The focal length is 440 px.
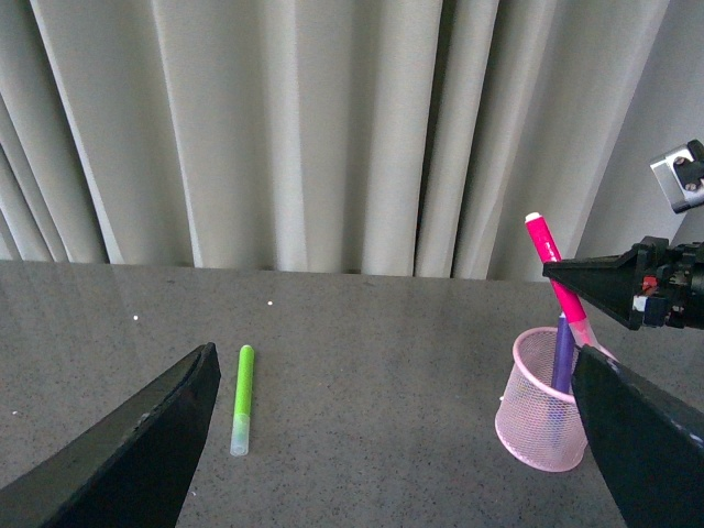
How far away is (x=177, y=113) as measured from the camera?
521mm

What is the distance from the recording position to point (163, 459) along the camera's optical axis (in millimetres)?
76

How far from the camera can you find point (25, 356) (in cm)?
48.5

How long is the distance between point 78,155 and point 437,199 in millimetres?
483

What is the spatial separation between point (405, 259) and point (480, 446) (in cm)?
30.9

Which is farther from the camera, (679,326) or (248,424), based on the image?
(248,424)

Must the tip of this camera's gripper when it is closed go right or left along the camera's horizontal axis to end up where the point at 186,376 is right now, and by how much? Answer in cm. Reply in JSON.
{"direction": "left", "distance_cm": 4.1}

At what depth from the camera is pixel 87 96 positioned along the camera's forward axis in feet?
1.69

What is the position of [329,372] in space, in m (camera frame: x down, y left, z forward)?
(0.112, 0.025, 0.483)

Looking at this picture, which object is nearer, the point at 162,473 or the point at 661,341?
the point at 162,473

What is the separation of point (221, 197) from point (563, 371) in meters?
0.47

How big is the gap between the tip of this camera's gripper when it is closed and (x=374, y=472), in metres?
0.32

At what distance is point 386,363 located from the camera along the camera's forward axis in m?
0.50

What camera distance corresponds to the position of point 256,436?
0.41 metres

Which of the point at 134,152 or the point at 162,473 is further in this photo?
the point at 134,152

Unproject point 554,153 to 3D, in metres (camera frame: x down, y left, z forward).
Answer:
(-0.158, -0.275, 0.591)

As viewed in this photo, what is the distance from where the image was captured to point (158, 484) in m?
0.08

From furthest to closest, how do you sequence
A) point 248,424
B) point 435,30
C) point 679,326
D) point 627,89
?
point 627,89, point 435,30, point 248,424, point 679,326

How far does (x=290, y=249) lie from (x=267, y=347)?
18.6cm

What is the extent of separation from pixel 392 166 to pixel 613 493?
515mm

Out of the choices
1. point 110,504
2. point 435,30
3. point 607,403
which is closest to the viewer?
point 110,504

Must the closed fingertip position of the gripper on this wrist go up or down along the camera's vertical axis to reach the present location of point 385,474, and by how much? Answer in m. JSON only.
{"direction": "down", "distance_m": 0.156}

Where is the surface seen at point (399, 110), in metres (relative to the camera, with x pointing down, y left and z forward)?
(-0.192, -0.058, 0.527)

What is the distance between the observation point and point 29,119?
52.6 cm

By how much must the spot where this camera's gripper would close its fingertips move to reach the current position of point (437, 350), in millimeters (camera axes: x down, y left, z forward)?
(74, -93, 422)

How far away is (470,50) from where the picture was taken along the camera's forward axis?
1.594 feet

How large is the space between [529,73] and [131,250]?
58.5 cm
